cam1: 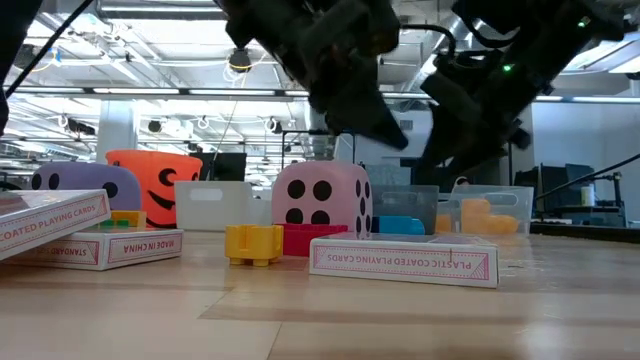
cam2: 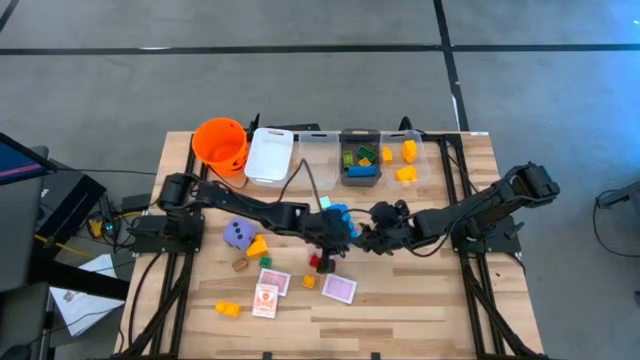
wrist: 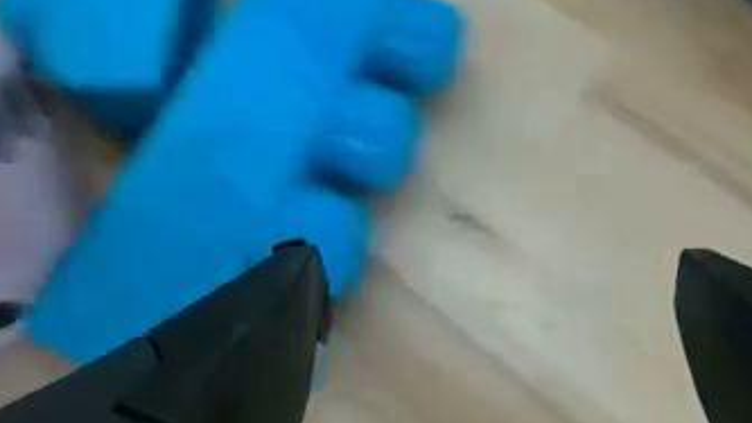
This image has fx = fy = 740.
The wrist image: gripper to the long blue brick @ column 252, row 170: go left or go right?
left
